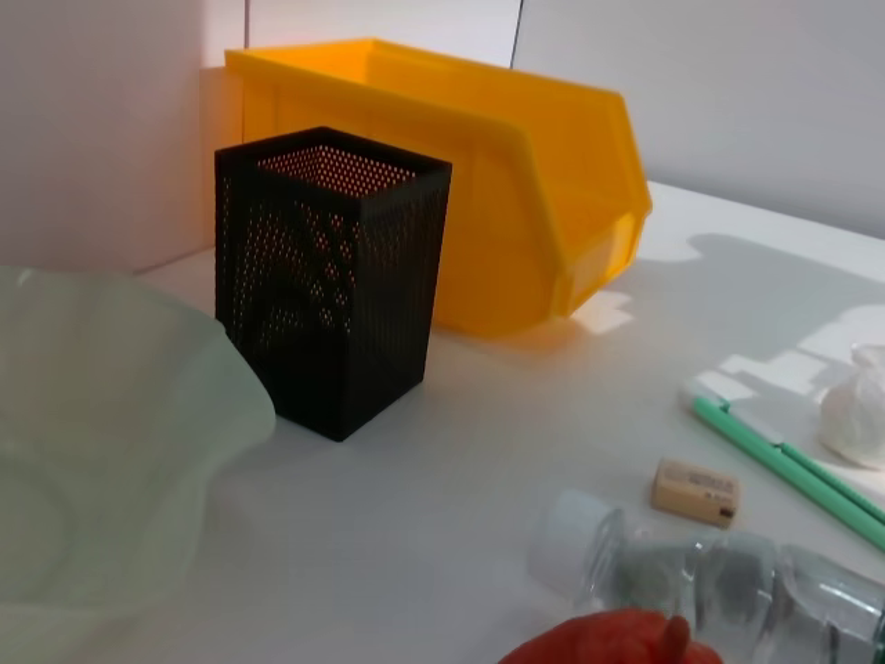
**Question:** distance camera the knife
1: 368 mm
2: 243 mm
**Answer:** 1

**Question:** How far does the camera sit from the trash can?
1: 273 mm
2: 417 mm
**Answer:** 2

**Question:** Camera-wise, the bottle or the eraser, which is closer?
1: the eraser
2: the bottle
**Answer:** 2

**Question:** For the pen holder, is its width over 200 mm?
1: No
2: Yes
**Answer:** 1

